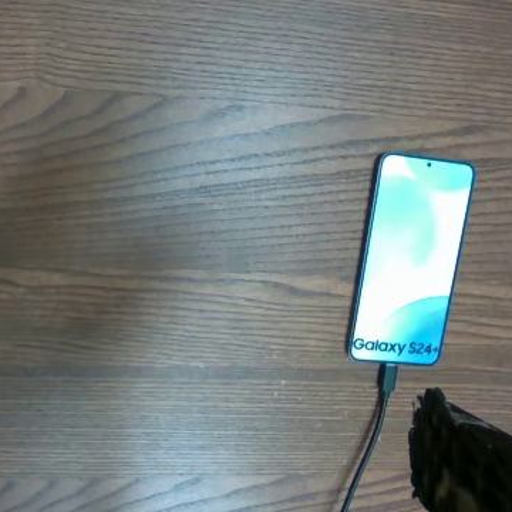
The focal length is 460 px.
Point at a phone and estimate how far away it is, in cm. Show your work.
Location: (421, 185)
Edges: (392, 362), (428, 159)
Span in the image = sqrt((428 - 392)^2 + (362 - 159)^2) = 206 px
Actual span: about 15.4 cm
Distance from the camera = focal length * actual span / span in the image = 460 * 15.4 / 206 = 34.4 cm
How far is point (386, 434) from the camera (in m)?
0.38
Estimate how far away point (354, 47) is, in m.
0.33
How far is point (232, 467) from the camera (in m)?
0.36
